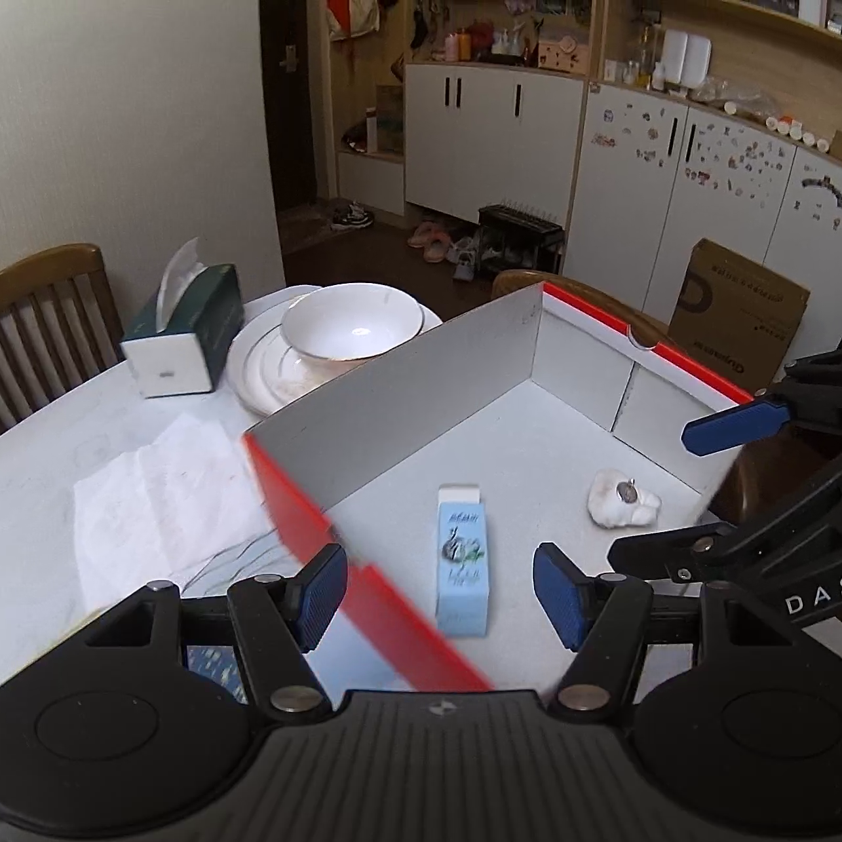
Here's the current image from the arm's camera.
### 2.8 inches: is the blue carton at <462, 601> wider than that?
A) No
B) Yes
A

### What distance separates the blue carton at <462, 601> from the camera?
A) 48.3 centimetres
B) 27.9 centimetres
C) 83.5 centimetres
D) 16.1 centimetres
B

